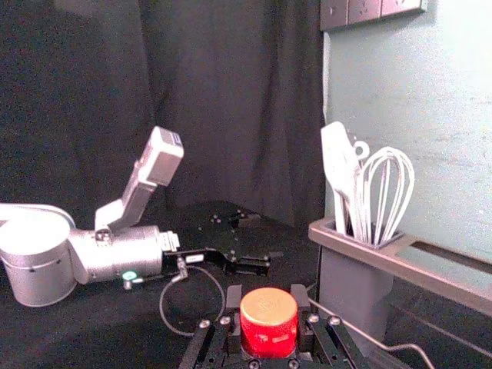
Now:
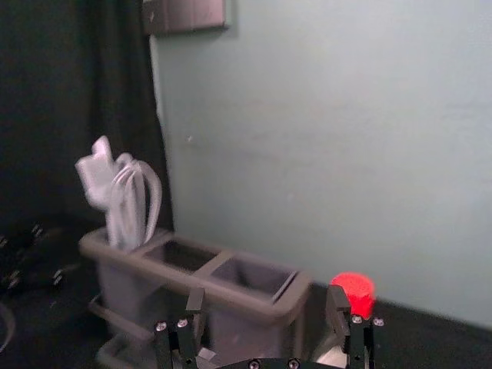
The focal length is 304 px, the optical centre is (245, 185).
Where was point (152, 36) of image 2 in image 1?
[326, 31]
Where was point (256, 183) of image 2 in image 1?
[436, 192]
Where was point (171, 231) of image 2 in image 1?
hidden
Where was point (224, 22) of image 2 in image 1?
[420, 6]
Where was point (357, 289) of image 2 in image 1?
out of view
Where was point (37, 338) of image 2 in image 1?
hidden
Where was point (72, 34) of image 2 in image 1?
[256, 35]
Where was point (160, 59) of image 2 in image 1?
[331, 55]
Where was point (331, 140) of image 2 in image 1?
out of view
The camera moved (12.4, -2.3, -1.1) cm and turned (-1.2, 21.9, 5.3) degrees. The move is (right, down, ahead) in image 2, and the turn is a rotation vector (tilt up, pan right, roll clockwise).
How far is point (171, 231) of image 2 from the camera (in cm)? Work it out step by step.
In image 1: hidden, so can't triangulate
Depth by eye: about 100.7 cm
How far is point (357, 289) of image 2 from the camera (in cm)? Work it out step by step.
In image 1: out of view, so can't triangulate
Depth by eye: about 21.7 cm
